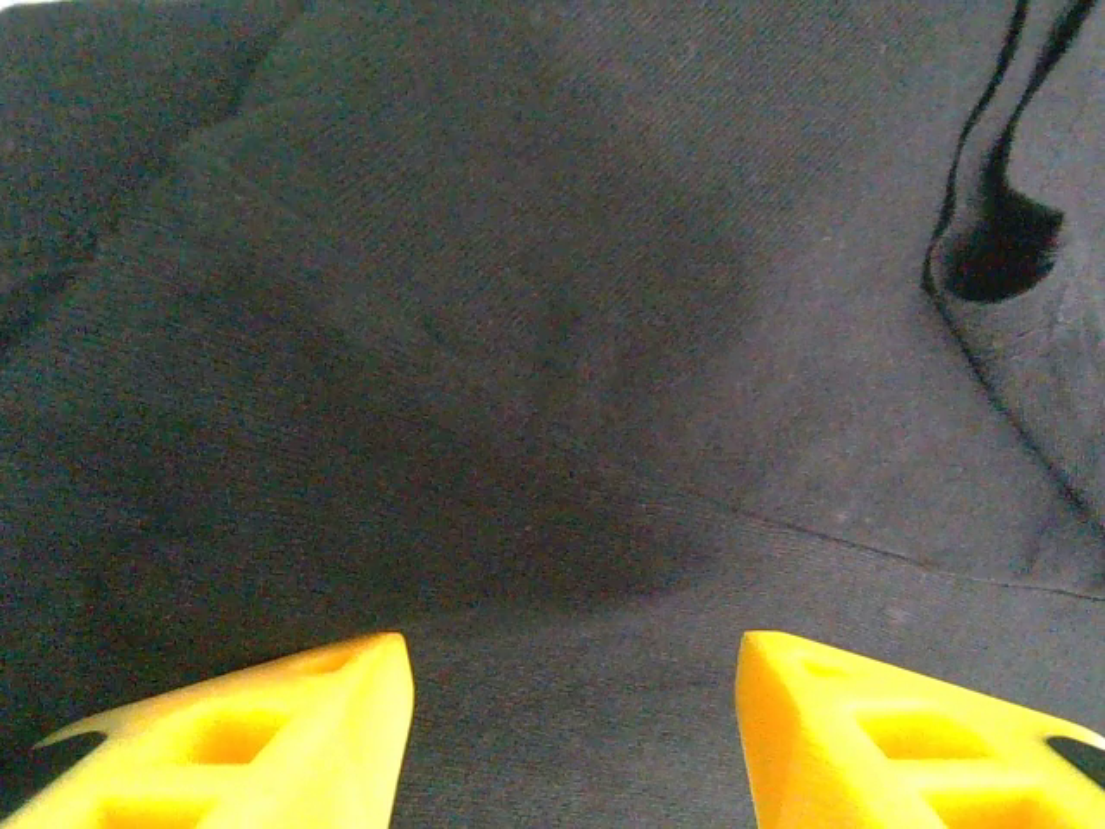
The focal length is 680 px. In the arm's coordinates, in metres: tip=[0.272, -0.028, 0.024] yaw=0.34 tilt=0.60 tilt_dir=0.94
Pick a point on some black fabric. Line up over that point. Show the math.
Black fabric: pixel (524, 306)
Spot straight below the gripper: (534, 639)
Offset right in the picture ≈ -0.002 m
Offset up in the picture ≈ 0.049 m
Picture right, in the arm's axes = (cos(yaw), sin(yaw)) = (cos(0.34), sin(0.34)) = (0.943, 0.333)
Picture up, in the arm's axes = (-sin(yaw), cos(yaw)) = (-0.333, 0.943)
Move = offset right × picture right + offset up × picture up = -0.002 × (0.943, 0.333) + 0.049 × (-0.333, 0.943) = (-0.018, 0.046) m
Target = tip + move = (0.272, -0.028) + (-0.018, 0.046) = (0.254, 0.018) m
Distance to move = √((-0.018)² + 0.046²) = 0.049 m
Lined up to begin with (within 0.02 m)? 0.049 ≥ 0.02, so no
